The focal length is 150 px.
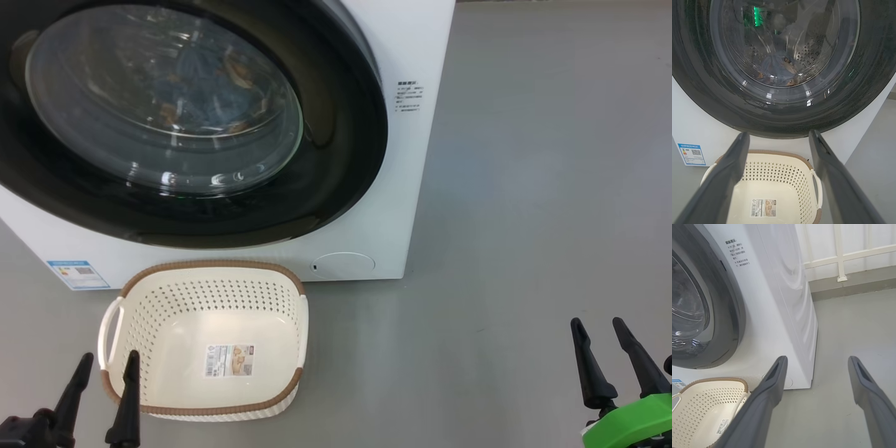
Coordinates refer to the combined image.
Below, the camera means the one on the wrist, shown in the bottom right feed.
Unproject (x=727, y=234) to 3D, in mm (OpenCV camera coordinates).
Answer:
(-96, -175, 279)

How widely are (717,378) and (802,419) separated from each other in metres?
0.333

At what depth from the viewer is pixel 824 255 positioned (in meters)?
1.007

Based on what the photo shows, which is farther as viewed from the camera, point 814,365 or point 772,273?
point 814,365

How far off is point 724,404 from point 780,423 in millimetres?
267

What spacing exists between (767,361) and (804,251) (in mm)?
865

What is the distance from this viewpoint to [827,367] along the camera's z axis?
2.000 feet

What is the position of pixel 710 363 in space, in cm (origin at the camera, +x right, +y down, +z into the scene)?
(-21.2, 8.1, 48.6)

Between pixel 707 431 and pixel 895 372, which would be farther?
pixel 707 431

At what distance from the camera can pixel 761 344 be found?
43.7 cm

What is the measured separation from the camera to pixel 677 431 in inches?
21.95

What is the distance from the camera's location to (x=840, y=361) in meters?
0.605

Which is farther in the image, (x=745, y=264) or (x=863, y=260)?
(x=863, y=260)

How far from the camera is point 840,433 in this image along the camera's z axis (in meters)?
0.409

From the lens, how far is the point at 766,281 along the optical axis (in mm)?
318

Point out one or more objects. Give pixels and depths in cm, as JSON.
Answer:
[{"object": "low grey kerb", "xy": [894, 277], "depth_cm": 87.4}, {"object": "door", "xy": [729, 326], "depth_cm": 36.6}, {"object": "white railing", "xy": [894, 245], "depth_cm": 84.7}]

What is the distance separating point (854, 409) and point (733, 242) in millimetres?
524

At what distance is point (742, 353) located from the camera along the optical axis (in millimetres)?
482
